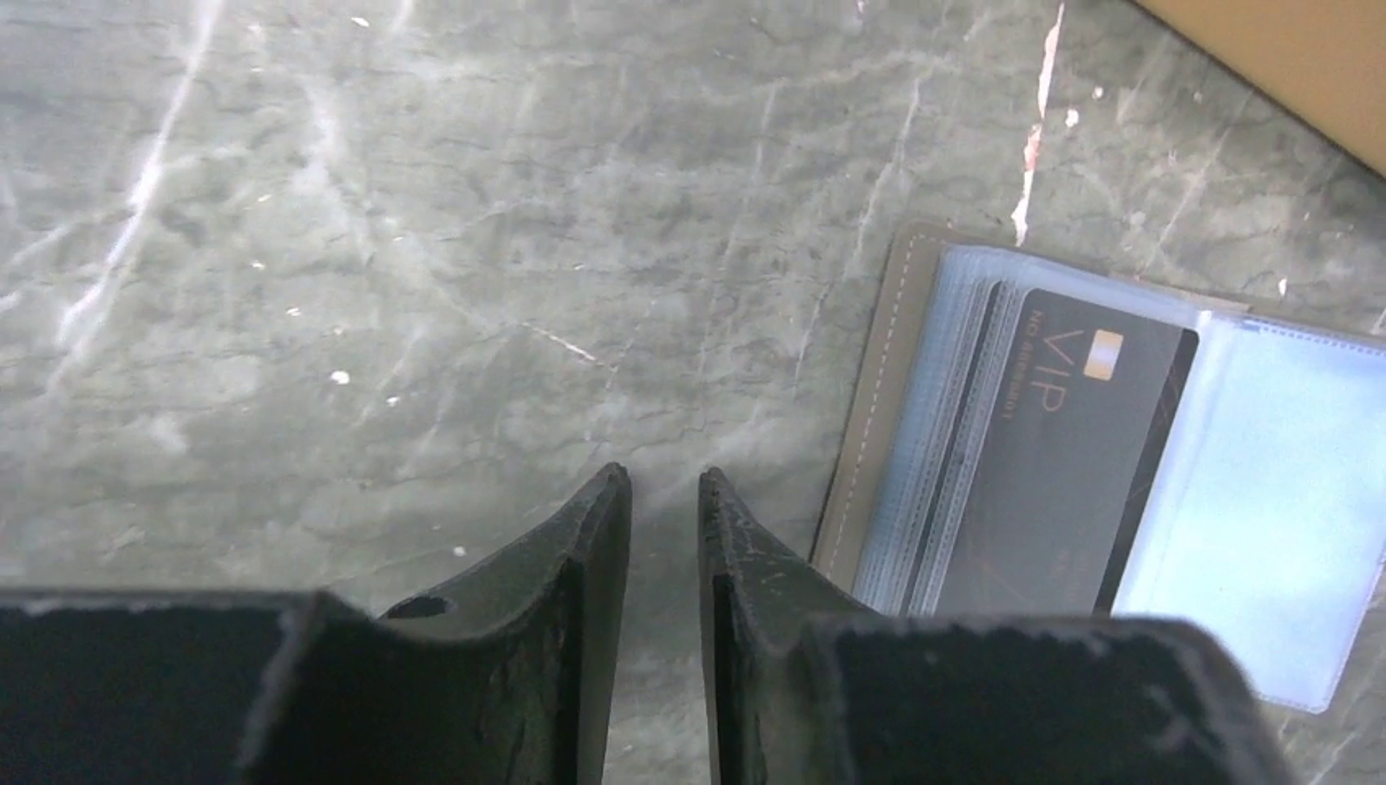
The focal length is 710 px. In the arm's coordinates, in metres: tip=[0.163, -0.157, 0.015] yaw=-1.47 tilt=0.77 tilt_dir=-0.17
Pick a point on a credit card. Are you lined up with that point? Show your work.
Credit card: at (1099, 360)
Spot straight below the gripper: (651, 465)
Offset right in the image ≈ 0.101 m
Offset up in the image ≈ 0.025 m
Image right, in the arm's axes = (cos(yaw), sin(yaw)) = (cos(-1.47), sin(-1.47)) = (0.101, -0.995)
Image up, in the arm's axes = (-sin(yaw), cos(yaw)) = (0.995, 0.101)
Move = offset right × image right + offset up × image up = 0.101 × (0.101, -0.995) + 0.025 × (0.995, 0.101) = (0.035, -0.098) m
Target = tip + move = (0.163, -0.157) + (0.035, -0.098) = (0.198, -0.255) m
Length of the move = √(0.035² + (-0.098)²) = 0.104 m
Lined up (within 0.02 m)? 0.104 ≥ 0.02, so no
